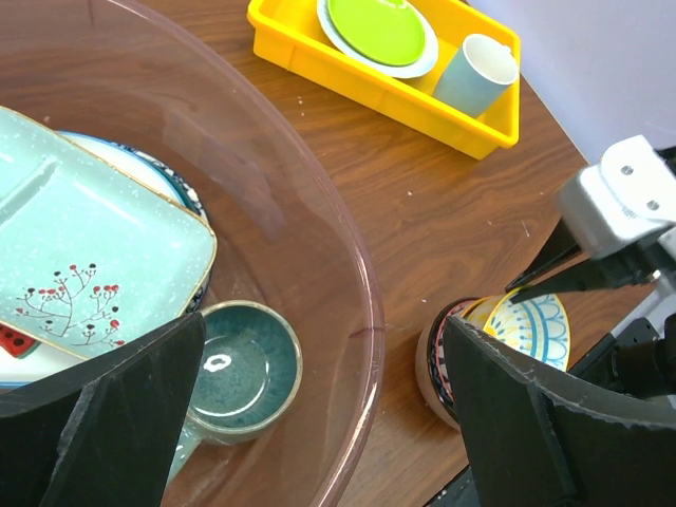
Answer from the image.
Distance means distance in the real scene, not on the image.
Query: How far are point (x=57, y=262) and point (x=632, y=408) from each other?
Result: 0.345 m
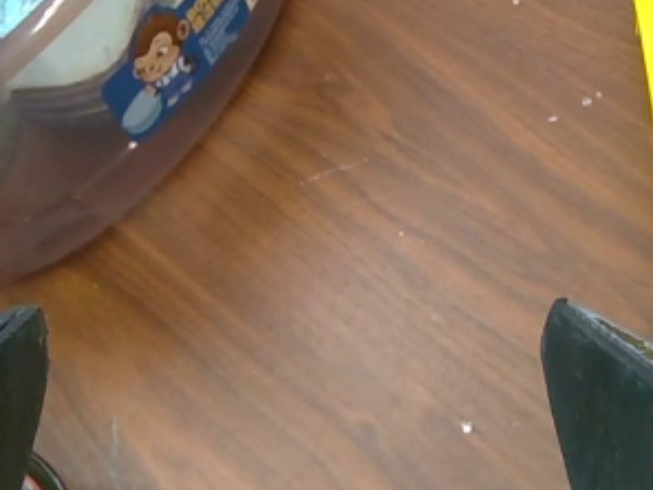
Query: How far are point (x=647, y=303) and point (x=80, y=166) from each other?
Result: 0.284 m
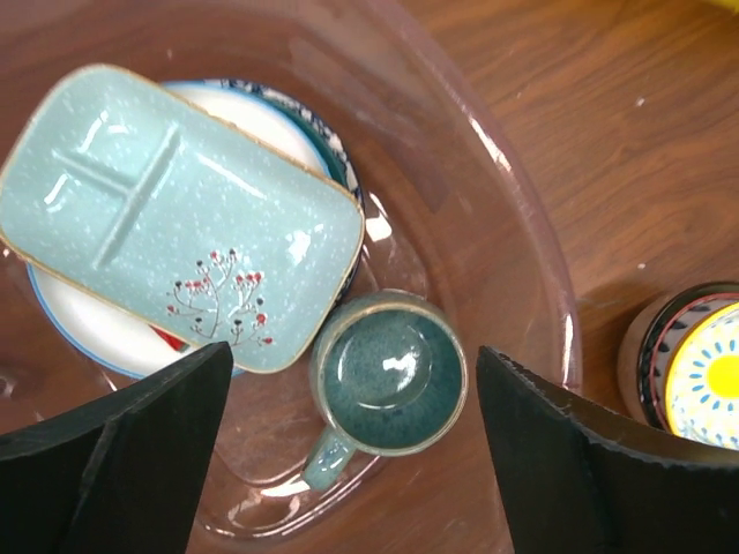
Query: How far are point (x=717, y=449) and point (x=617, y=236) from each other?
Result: 0.336 m
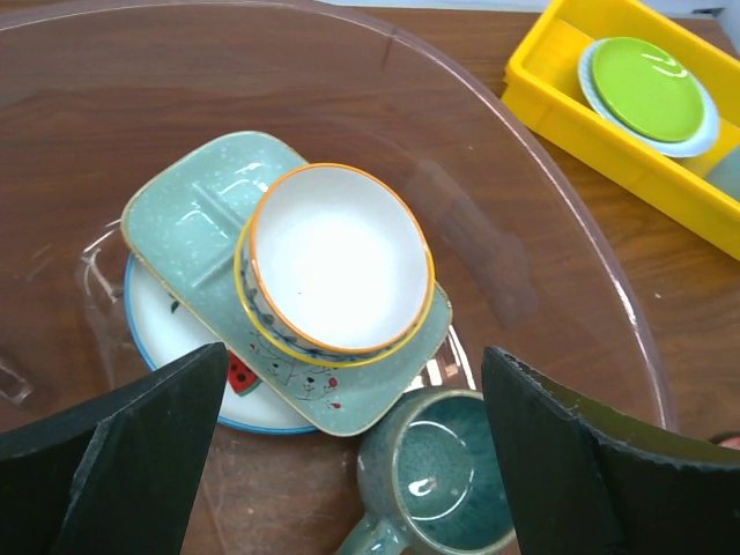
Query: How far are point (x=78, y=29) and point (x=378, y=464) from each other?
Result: 0.303 m
